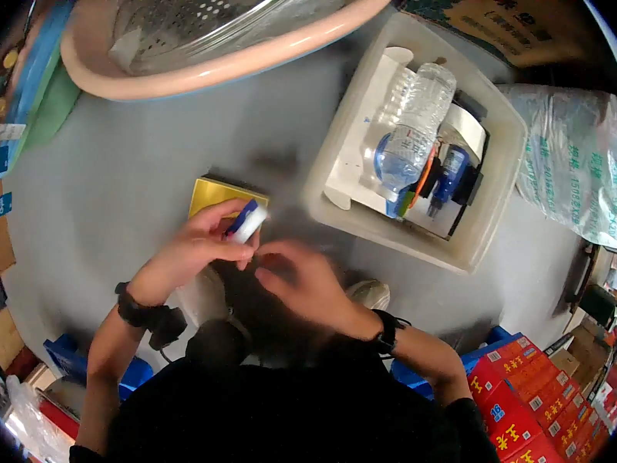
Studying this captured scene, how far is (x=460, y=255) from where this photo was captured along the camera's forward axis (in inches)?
13.40

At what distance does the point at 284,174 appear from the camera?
0.432 m

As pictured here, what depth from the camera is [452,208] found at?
1.385 ft

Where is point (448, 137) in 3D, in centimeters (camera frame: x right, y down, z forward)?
(25.2, -17.0, 34.9)

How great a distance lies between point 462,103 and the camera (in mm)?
289

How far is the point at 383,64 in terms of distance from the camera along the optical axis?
0.944 feet

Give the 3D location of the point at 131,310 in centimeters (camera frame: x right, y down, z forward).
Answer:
(-21.4, 9.5, 21.5)

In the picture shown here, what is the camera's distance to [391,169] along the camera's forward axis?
302 millimetres

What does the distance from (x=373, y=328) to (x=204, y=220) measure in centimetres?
23.8

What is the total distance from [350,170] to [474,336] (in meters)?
0.825

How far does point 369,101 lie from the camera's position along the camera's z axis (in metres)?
0.305

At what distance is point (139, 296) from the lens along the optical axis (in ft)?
0.706

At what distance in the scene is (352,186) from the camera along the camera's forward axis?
34.0cm

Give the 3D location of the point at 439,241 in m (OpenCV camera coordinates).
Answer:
(0.222, 0.017, 0.359)
